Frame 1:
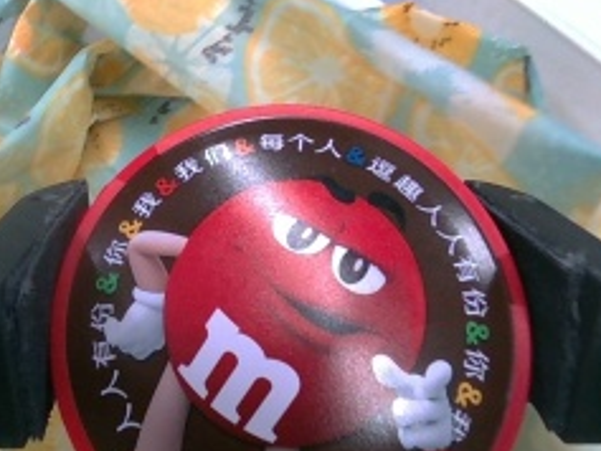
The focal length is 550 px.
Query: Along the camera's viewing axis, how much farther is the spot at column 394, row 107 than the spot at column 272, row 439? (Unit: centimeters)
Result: 8.2 cm.
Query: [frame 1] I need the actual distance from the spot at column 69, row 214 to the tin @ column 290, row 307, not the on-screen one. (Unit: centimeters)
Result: 3.8 cm.
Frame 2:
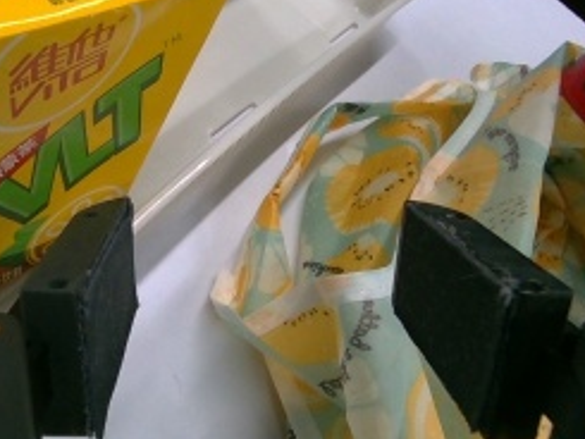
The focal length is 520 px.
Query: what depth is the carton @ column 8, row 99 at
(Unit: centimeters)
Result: 8.4 cm.
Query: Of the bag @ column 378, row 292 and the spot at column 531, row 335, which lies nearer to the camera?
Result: The spot at column 531, row 335.
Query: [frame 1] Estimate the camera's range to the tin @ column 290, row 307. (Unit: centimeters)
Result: 7.5 cm.
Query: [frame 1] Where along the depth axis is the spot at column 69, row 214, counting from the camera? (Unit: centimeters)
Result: 8.3 cm.
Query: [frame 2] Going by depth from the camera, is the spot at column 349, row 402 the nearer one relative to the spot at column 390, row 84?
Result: Yes.
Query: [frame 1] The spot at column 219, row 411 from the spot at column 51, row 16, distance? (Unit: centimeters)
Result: 19.0 cm.
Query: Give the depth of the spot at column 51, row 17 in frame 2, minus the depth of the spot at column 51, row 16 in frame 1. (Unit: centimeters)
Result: -12.7 cm.
